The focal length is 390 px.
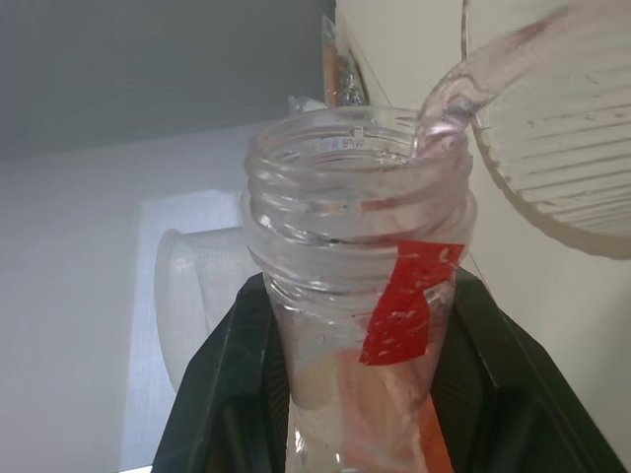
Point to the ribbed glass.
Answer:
(551, 129)

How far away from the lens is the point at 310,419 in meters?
0.077

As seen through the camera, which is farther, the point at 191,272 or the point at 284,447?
the point at 191,272

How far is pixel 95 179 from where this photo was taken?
0.823 meters

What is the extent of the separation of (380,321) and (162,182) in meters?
0.856

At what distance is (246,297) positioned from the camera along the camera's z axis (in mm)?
72

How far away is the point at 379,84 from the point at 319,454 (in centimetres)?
42.2

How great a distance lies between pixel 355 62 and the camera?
0.524m

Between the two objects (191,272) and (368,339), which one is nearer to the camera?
(368,339)

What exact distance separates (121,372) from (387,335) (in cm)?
67.2

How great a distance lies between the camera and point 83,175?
2.704 feet

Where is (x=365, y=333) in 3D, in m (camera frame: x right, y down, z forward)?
(0.008, 0.015, 0.062)

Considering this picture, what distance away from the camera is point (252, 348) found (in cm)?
6.1

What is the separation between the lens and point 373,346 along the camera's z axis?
6.2cm

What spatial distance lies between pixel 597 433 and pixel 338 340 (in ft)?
0.128

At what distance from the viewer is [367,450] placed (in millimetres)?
78

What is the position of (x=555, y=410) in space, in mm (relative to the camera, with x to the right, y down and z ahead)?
(35, 25, 56)
